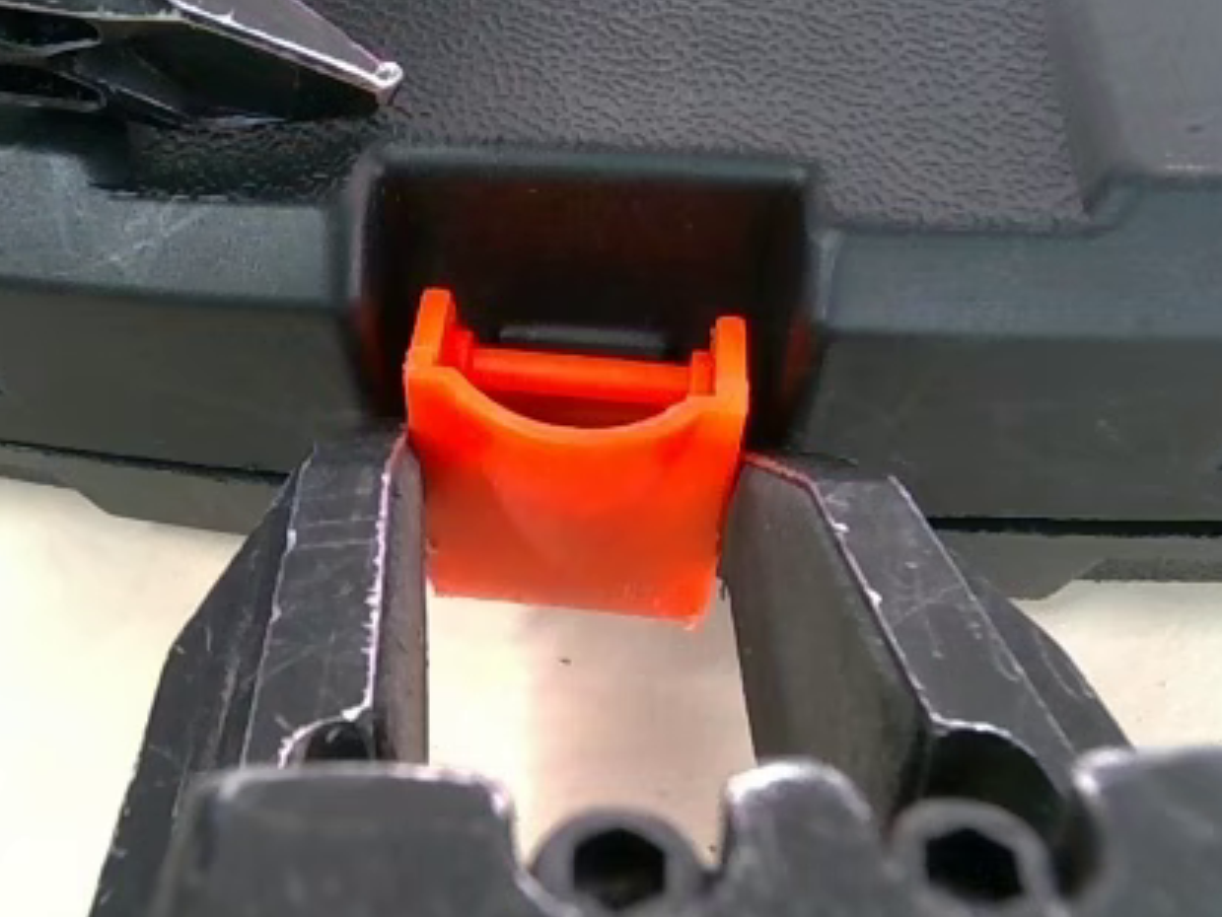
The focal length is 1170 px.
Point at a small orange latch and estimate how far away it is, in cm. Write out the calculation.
Location: (578, 468)
Opposite edges: (411, 441), (735, 471)
Apparent size = √((735 − 411)² + (471 − 441)²) = 325 px
Real size ≈ 2.6 cm
Depth = focal length × real size / apparent size = 1170 × 2.6 / 325 = 9.4 cm
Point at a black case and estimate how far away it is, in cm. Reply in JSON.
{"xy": [998, 60], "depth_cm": 9.9}
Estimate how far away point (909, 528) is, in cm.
7.7
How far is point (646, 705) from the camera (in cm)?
13.4
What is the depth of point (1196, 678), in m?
0.131
